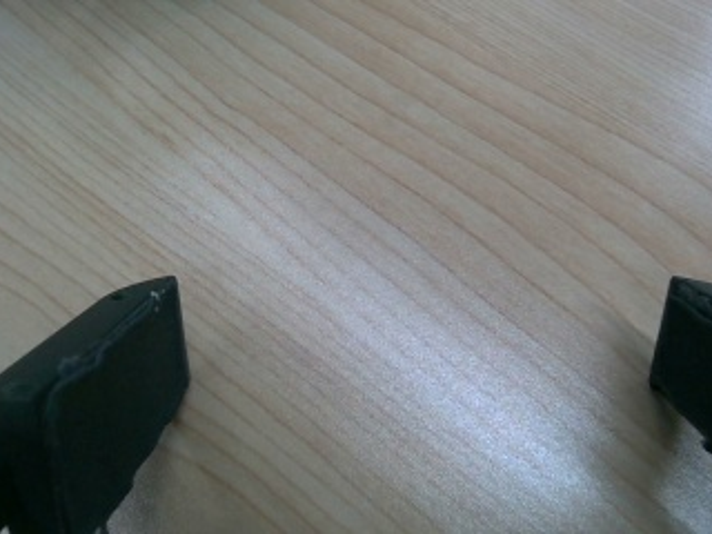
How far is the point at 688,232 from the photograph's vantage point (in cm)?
11.0

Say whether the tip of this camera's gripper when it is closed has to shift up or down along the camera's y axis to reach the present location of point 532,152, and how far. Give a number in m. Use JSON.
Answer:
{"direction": "up", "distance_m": 0.036}

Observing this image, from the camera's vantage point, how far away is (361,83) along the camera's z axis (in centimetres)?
13.4

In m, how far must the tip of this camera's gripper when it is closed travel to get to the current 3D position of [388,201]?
0.02

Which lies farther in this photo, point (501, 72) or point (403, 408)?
point (501, 72)

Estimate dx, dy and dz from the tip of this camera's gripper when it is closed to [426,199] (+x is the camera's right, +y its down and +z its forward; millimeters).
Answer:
(4, -23, 4)

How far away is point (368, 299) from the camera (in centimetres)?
10.6

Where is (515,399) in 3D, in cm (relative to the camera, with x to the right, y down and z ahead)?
(3.2, 2.6, 9.5)

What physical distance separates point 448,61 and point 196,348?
0.337ft

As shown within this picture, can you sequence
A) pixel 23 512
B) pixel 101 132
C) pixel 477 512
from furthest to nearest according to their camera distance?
pixel 101 132 → pixel 477 512 → pixel 23 512

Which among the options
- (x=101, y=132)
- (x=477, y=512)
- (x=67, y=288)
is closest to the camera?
(x=477, y=512)

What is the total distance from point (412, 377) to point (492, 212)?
0.04 metres

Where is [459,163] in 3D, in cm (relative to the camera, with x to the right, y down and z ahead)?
(2.6, -2.6, 12.1)

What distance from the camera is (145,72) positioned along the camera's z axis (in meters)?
0.14

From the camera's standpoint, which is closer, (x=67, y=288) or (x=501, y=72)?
(x=67, y=288)

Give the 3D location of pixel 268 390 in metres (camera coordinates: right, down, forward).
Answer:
(-0.017, 0.025, 0.098)

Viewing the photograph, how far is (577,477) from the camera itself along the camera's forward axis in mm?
88

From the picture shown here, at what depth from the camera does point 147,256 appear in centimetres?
11.2

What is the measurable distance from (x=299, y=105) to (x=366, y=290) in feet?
0.19

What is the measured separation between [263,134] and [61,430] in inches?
3.53

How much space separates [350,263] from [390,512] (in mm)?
51

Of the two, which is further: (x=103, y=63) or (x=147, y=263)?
(x=103, y=63)

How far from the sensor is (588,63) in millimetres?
135

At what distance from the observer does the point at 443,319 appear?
0.337 ft

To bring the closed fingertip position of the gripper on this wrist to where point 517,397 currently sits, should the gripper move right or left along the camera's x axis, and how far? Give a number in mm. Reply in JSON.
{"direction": "right", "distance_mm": 19}

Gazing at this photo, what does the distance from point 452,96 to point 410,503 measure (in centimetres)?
10.1

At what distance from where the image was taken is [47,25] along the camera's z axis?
15.0 centimetres
